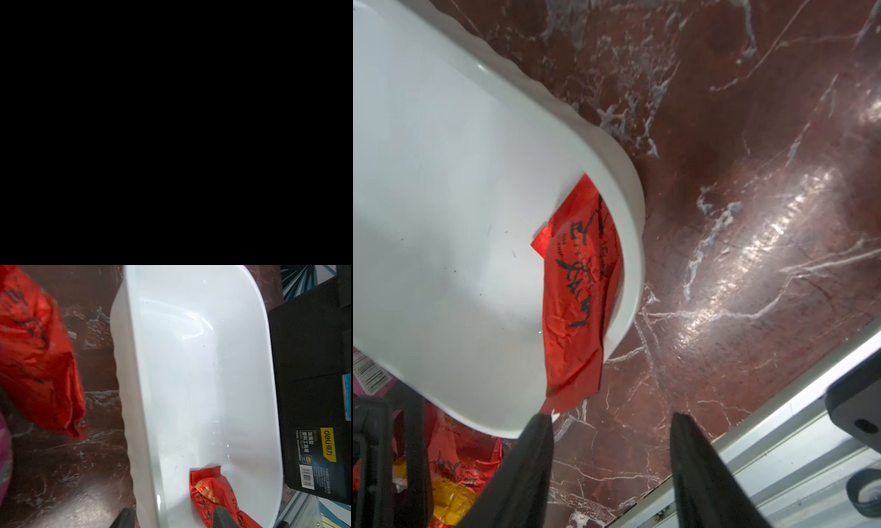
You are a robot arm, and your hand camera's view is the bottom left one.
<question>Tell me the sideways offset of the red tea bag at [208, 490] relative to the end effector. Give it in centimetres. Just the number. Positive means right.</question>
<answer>+3.9</answer>
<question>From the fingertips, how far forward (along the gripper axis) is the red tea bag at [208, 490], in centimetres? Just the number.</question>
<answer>7.7</answer>
